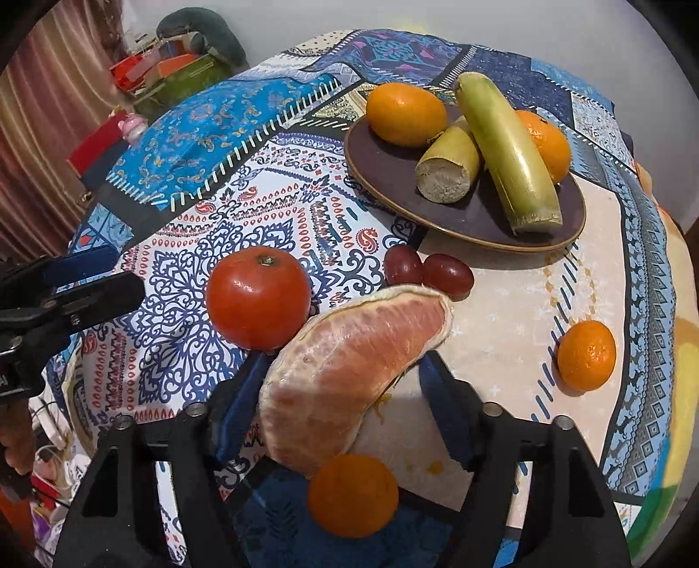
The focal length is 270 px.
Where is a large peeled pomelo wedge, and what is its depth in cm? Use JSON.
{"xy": [319, 389], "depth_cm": 9.4}
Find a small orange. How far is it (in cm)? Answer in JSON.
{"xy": [353, 493], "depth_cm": 7.3}
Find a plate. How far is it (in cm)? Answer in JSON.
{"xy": [382, 166], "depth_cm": 17.4}
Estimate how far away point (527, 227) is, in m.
0.117
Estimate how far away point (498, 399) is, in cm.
10.2
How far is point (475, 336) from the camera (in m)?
0.119
